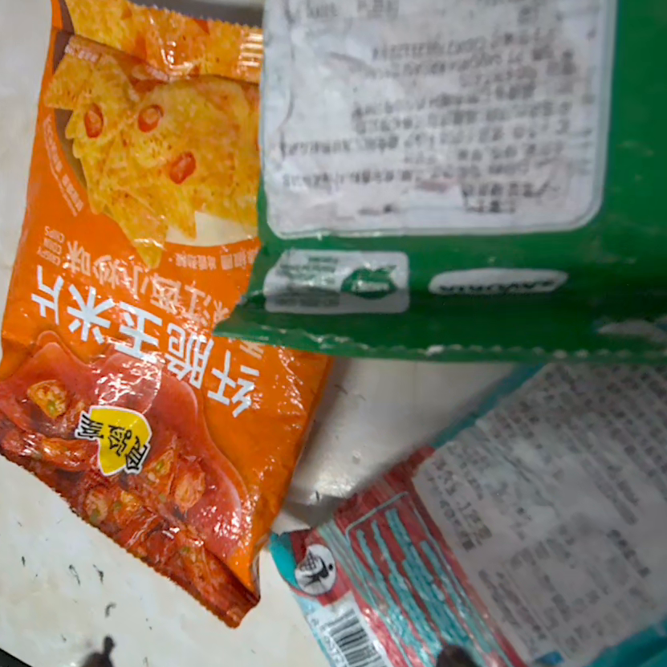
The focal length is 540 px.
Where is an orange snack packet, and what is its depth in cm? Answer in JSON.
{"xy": [152, 416], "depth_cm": 17.5}
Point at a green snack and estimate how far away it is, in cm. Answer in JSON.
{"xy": [640, 136], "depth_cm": 8.1}
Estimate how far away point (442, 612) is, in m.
0.120
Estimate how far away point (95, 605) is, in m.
0.217
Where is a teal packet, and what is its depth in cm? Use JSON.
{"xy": [628, 503], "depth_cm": 10.3}
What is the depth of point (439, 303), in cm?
9.6
